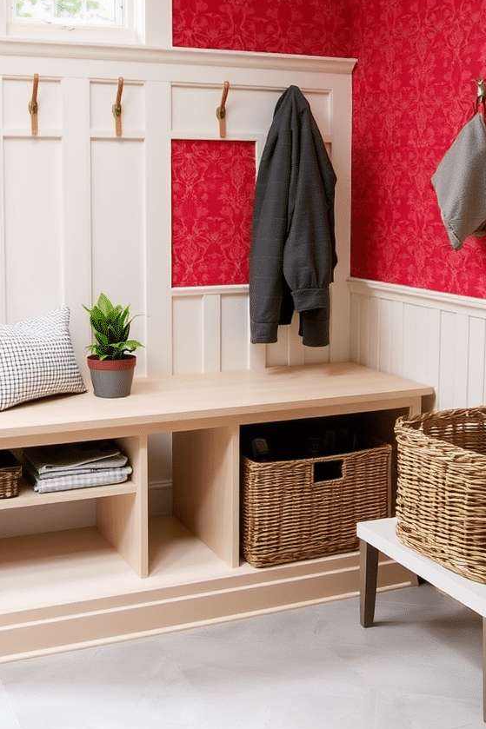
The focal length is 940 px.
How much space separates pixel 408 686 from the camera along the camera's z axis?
2.49 metres

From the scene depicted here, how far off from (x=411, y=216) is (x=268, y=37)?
82 centimetres

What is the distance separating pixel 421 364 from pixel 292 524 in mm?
720

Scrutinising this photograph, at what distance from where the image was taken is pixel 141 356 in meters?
3.23

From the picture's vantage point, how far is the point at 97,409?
273cm

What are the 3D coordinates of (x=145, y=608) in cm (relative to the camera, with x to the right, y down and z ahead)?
(-28, 69, 273)

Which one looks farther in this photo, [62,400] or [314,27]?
[314,27]

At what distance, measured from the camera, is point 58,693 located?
2425mm

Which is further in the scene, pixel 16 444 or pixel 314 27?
pixel 314 27

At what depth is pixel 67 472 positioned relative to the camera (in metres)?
2.71

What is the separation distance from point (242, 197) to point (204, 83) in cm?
42

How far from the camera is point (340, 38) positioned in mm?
3445

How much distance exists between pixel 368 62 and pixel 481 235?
2.93 ft

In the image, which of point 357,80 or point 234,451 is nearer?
point 234,451

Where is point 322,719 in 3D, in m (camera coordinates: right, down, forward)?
(0.19, 0.84, 2.34)

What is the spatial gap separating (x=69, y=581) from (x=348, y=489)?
901 mm

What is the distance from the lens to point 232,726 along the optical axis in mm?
2301

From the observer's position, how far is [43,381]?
278 cm

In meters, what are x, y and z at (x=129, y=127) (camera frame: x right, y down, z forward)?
(-0.38, -0.80, 3.12)

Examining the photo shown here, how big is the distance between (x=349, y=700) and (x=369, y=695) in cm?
6

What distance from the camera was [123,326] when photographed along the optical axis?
295 centimetres
